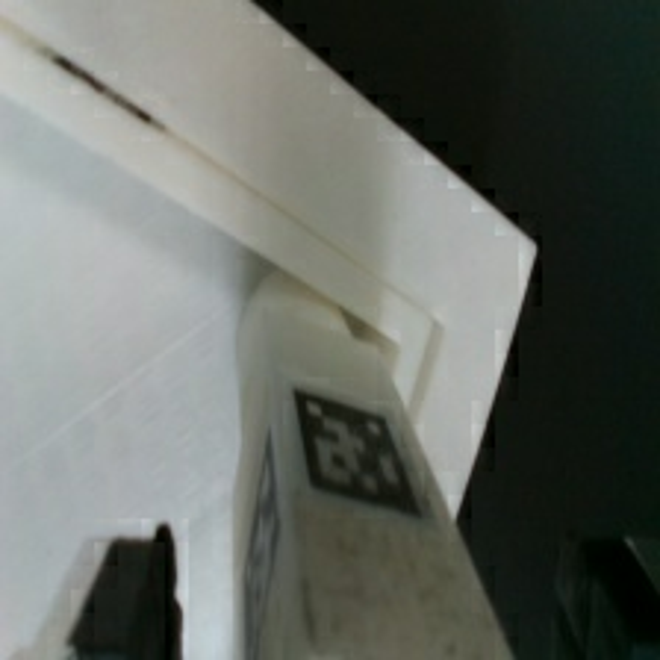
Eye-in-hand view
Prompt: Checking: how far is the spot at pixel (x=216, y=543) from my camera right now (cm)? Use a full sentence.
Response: The estimated depth of the spot at pixel (x=216, y=543) from the camera is 14.6 centimeters.

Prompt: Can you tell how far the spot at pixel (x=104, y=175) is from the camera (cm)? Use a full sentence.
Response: The estimated depth of the spot at pixel (x=104, y=175) from the camera is 11.8 centimeters.

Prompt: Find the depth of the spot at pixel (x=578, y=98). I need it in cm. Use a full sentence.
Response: From the viewpoint of this photo, the spot at pixel (x=578, y=98) is 14.9 centimeters away.

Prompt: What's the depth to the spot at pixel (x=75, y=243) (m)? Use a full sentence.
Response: The distance between the lens and the spot at pixel (x=75, y=243) is 0.119 meters.

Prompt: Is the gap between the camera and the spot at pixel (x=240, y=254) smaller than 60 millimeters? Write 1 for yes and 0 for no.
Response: 0

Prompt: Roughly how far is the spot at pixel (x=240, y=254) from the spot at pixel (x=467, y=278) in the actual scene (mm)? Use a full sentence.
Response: Measured point to point, the spot at pixel (x=240, y=254) and the spot at pixel (x=467, y=278) are 62 millimeters apart.

